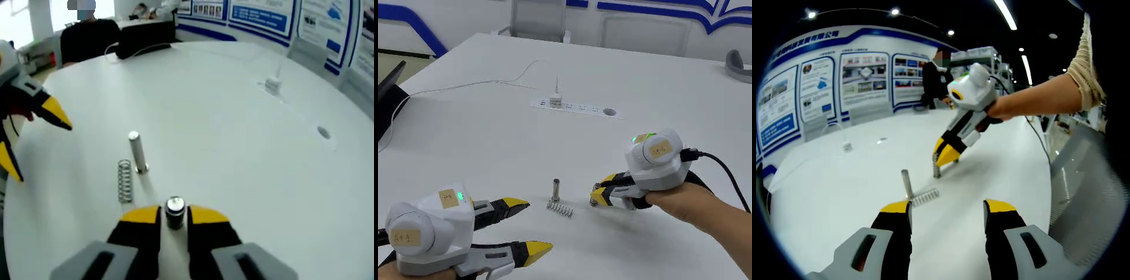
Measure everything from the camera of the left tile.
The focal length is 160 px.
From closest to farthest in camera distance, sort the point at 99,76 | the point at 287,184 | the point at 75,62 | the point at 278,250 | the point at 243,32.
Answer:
the point at 278,250 → the point at 287,184 → the point at 99,76 → the point at 75,62 → the point at 243,32

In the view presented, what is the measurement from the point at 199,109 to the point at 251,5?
253.3 cm

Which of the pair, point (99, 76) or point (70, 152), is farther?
point (99, 76)

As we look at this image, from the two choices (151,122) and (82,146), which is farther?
(151,122)

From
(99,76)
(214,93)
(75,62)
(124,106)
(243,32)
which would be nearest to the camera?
(124,106)

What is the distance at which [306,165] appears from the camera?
20.4cm

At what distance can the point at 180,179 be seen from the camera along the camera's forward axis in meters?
0.18

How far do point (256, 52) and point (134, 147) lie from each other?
78.0cm

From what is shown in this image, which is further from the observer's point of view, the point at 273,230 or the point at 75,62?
the point at 75,62

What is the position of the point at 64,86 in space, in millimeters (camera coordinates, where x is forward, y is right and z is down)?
(343, -343, -146)

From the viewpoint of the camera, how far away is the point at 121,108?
27.6 centimetres

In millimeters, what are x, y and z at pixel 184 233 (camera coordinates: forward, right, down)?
(141, 0, 92)

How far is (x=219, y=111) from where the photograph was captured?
283 millimetres

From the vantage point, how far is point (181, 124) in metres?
0.26

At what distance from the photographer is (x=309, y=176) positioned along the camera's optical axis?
0.19 meters

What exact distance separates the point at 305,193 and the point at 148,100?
30.9 centimetres

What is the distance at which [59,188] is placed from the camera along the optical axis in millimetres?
152

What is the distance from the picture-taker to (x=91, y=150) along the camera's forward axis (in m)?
0.20

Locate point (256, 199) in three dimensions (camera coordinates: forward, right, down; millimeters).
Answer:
(170, 81, 70)

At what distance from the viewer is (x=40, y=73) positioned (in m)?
2.55

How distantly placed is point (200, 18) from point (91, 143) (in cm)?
364.8

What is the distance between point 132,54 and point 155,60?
4.04 inches

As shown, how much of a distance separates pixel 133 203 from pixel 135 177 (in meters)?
0.03
